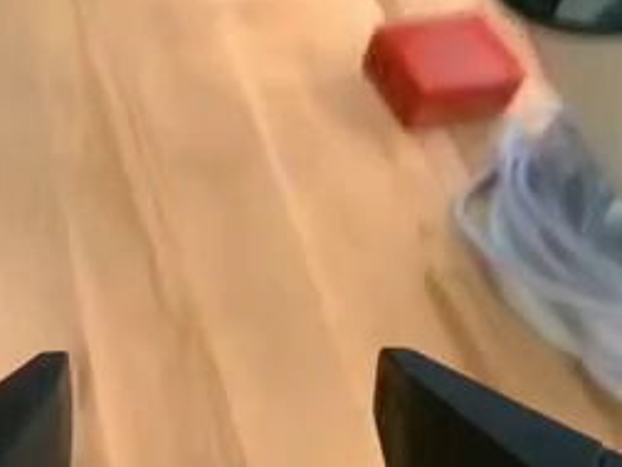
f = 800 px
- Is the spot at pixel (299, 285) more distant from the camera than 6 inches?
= Yes
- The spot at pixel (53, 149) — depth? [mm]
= 313
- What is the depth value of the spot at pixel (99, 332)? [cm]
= 27.2
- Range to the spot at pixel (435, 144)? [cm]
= 37.2
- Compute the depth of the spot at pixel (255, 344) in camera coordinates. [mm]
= 287
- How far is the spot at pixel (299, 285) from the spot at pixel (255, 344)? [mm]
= 32
